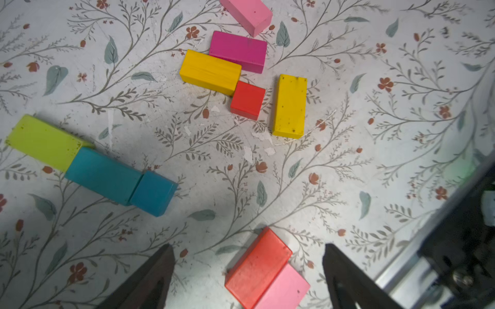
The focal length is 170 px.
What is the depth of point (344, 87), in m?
0.203
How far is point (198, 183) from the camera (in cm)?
17.2
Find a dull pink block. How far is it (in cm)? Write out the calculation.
Position in the image: (243, 50)
Opposite edges: (210, 46), (265, 58)
Size in pixels = √((265 - 210)² + (58 - 46)²) = 56 px
Actual size ≈ 5.9 cm
Depth = focal length · actual size / size in pixels = 170 · 5.9 / 56 = 17.9 cm
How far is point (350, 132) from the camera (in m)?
0.194
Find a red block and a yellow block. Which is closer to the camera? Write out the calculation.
Red block: at (253, 274), depth ≈ 15.3 cm
Yellow block: at (208, 72), depth ≈ 17.7 cm
Depths: 15.3 < 17.7
Answer: red block
